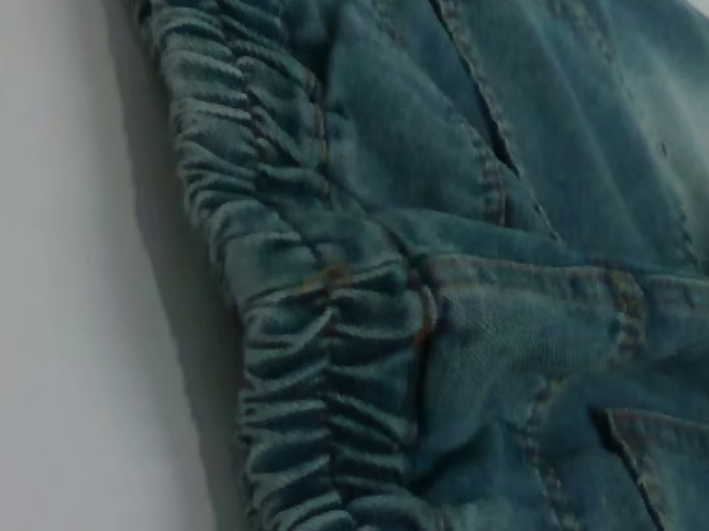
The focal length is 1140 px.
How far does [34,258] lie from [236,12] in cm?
8.1

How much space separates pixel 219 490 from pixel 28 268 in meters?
0.06

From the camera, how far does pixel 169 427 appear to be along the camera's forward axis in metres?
0.22

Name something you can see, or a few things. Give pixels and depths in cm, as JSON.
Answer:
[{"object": "ruffled waist", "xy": [298, 316], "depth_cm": 22.4}]

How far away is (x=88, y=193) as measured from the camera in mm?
230

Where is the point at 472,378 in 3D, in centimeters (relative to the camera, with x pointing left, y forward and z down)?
(-2.5, 25.0, 2.4)

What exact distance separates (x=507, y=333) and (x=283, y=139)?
0.07m

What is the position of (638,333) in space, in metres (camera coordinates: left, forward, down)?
(-0.070, 0.294, 0.017)

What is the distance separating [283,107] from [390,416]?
2.91 inches

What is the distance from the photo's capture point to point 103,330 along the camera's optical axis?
21.7 cm

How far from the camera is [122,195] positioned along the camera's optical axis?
9.30 inches

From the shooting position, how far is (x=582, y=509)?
0.933ft

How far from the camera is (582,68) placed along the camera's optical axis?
16.55 inches

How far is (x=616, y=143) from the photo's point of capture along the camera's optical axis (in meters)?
0.41

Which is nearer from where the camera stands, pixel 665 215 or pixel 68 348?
pixel 68 348

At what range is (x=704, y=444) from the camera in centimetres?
35.2

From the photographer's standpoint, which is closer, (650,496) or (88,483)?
(88,483)
